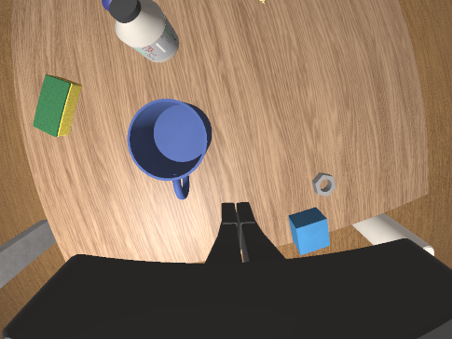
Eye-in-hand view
**What planar nudge makes the fingers point straight at the bottle?**
left: 9.0 centimetres, up: 16.3 centimetres

**4 centimetres forward along the gripper axis — would that still leave it short of the bottle?**
yep

**Is the gap between the fingertips and the sponge at (56, 105) smaller than 16 centimetres?**
nope

**If I want the fingers aimed exactly at the mug, how do I shift them without going forward?**
left: 8.4 centimetres, up: 3.1 centimetres

**Tell me whether the jaws would still fall short of the block at (309, 230) once pushed 29 centimetres along their axis.**
nope

